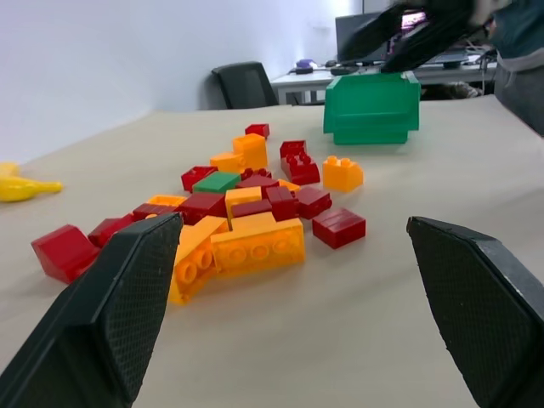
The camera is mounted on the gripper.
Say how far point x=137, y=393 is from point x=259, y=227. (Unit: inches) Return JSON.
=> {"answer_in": 6.3}
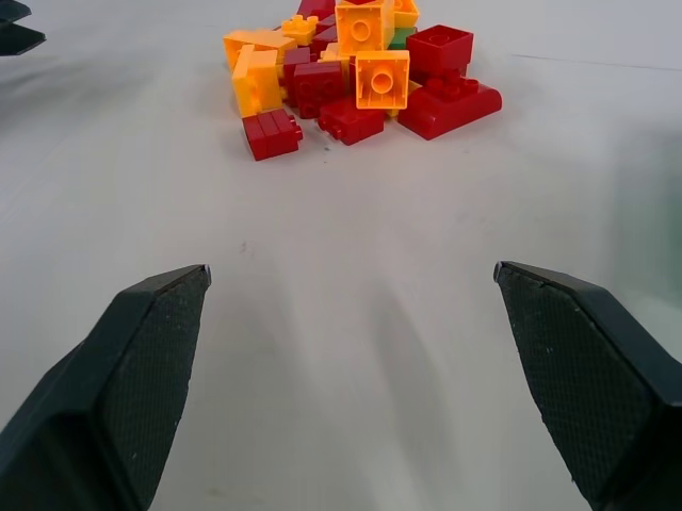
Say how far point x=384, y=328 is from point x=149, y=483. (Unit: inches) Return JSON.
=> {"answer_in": 3.9}
